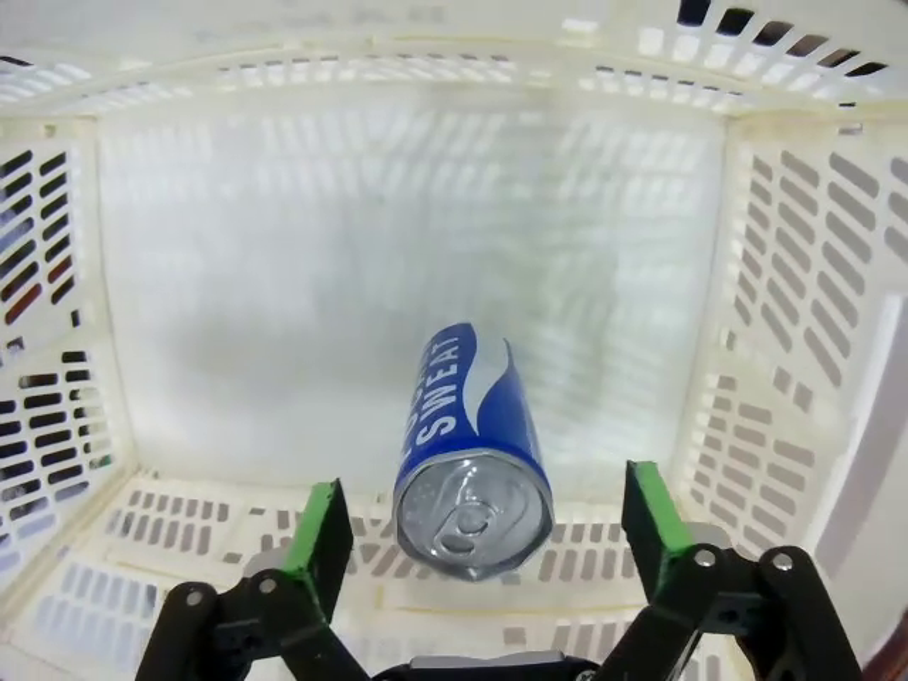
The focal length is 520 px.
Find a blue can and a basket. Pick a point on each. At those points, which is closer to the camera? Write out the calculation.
Blue can: pixel (474, 514), depth ≈ 15.2 cm
Basket: pixel (260, 195), depth ≈ 24.7 cm
Depths: 15.2 < 24.7
Answer: blue can
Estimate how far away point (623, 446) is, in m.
0.291
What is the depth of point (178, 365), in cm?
28.0
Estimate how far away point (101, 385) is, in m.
0.270
